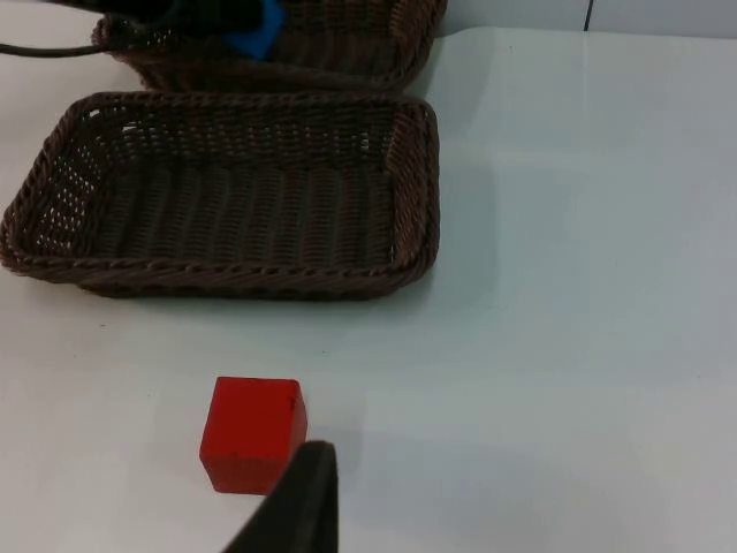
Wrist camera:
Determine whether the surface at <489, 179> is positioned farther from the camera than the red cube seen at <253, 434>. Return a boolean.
true

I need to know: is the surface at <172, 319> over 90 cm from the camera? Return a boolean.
false

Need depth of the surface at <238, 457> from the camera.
37.2 cm or so.

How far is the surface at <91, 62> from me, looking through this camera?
That's 71.3 cm.

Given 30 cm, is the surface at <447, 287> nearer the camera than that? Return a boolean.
false

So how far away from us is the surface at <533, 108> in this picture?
The surface at <533, 108> sits about 63.5 cm away.

